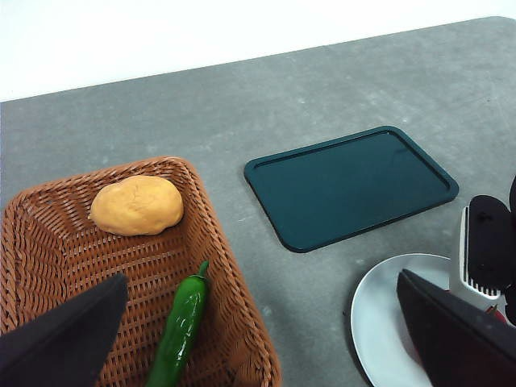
### How far ahead of your fingertips is the green pepper @ [182, 326], counting only the way the gripper faces (millimetres)? Number only.
160

### What's the forward offset of the orange rounded fruit @ [136, 204] from the fingertips along the tool axis (millimetres)? Number only.
251

### How much approach distance remains between the fingertips and the basket @ [234, 266] (millimetres)? Number only.
196

### Need to align with the green pepper @ [182, 326]: what's my horizontal and vertical correction (millimetres)? Number only. Use signs: + is right and up.
[-74, -155]

